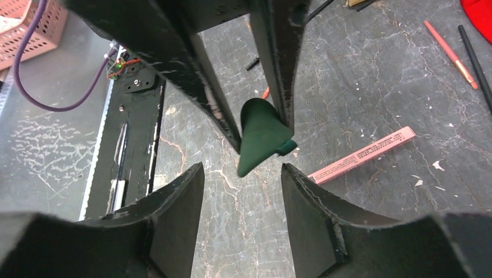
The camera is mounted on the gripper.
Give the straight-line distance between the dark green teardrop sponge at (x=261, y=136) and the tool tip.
~0.029 m.
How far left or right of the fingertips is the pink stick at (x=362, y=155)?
0.123 m to the right.
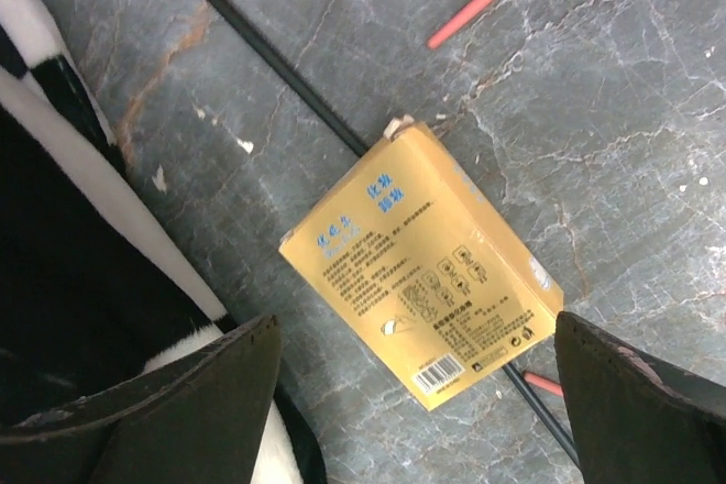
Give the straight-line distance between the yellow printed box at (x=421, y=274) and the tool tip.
~0.024 m.
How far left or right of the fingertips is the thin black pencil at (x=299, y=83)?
0.047 m to the left.
